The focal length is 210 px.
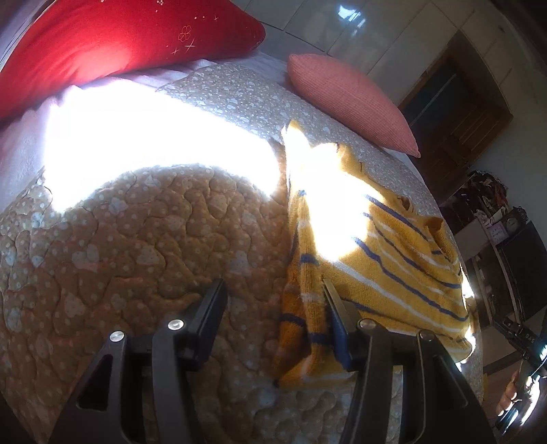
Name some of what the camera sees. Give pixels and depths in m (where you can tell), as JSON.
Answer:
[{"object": "red pillow", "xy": [119, 44]}, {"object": "quilted bedspread", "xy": [136, 256], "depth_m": 0.096}, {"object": "yellow striped sweater", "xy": [369, 273], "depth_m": 0.144}]

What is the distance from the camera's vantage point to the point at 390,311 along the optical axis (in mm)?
132

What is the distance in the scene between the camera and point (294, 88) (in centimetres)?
49.4

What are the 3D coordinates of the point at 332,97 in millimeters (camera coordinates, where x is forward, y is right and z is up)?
(409, 143, 306)

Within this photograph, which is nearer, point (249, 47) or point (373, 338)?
point (373, 338)

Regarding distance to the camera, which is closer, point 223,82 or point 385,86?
point 223,82

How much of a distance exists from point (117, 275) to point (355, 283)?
0.14m

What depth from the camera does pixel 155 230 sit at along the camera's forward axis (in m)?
0.11

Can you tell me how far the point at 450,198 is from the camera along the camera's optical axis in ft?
5.75

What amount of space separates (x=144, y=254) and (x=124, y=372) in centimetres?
6.7

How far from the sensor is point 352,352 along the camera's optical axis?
0.06 metres

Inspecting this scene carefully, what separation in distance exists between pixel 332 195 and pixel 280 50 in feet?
6.44

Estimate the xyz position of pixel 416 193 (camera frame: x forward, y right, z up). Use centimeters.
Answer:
(47.9, 40.4, 9.9)

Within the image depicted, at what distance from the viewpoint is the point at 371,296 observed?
13.2 cm

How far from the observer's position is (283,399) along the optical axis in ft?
0.29

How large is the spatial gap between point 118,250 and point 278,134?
0.23 meters

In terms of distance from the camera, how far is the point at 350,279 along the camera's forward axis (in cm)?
13.2

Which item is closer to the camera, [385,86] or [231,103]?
[231,103]
